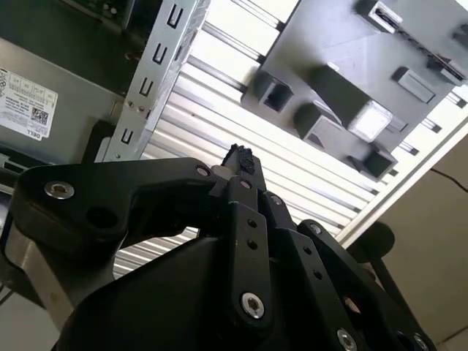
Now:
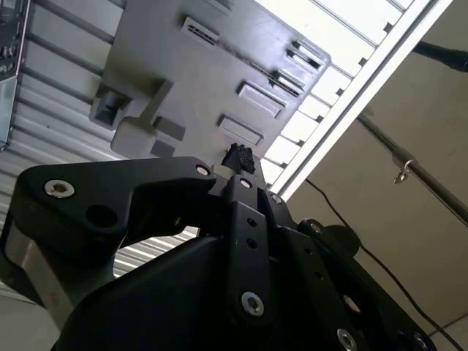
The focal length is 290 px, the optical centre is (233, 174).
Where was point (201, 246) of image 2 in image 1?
on the gripper
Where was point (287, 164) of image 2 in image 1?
[417, 151]
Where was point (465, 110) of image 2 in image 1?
out of view
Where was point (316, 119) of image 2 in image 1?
[458, 103]
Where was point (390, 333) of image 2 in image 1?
on the gripper
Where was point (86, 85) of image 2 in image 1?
[244, 73]
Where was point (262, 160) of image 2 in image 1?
[396, 147]
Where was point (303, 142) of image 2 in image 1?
[439, 129]
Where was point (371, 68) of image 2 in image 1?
out of view
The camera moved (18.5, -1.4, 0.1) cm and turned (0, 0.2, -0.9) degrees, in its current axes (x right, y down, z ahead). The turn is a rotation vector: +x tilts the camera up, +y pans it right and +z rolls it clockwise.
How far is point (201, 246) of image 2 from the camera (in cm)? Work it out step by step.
Match in image 1: it moves with the camera, so can't triangulate
Depth ≈ 8.3 cm
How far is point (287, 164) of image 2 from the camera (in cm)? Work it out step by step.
Match in image 1: (417, 151)
Lens distortion: small
Corrected for the turn = (417, 151) rotated by (0, -0.2, 0.9) degrees = (416, 154)
Disparity in x = 416 - 287 = 129 px
Pixels from centre = 416 - 233 = 183 px
Depth = (focal length · move right - pixels from centre · move ahead) / disparity = (290 · 18.5 - 183 · 0.1) / 129 = (5365 - 18.3) / 129 = 5346.7 / 129 = 41.4 cm
